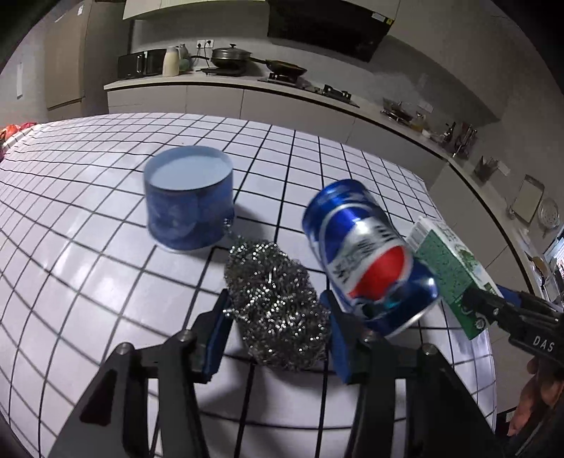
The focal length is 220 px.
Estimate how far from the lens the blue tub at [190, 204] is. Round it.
about 13 cm
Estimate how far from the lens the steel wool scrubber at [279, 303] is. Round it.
about 9 cm
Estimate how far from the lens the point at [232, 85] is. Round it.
about 113 cm
